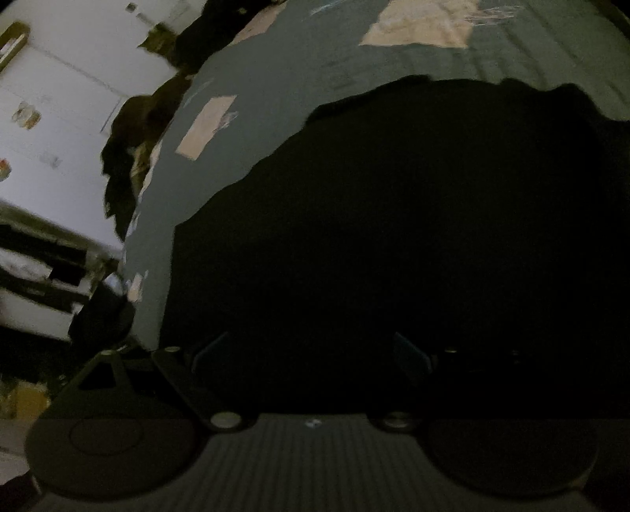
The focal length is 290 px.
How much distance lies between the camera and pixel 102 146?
154.4cm

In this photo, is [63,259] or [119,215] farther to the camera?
[63,259]

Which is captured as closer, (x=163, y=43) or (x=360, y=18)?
(x=360, y=18)

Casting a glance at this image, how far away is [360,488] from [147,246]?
26.16 inches

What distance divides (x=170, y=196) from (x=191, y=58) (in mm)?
822

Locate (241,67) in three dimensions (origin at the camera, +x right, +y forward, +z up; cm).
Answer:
(-19.6, 62.7, 52.1)

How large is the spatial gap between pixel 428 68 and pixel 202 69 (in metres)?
0.984

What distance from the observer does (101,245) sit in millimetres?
1611

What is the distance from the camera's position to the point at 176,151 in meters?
0.671

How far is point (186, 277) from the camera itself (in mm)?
344

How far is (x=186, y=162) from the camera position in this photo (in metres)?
0.586

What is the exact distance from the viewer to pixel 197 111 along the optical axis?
2.261 ft

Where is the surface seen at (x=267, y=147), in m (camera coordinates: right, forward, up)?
(-0.068, 0.393, 0.169)

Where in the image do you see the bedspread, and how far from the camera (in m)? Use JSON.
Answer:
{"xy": [275, 71], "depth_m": 0.492}

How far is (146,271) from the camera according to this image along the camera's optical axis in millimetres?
534

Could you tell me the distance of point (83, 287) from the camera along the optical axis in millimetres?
1659

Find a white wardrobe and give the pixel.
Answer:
(59,98)

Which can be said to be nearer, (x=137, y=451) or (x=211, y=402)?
(x=137, y=451)

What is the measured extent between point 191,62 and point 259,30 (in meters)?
0.468
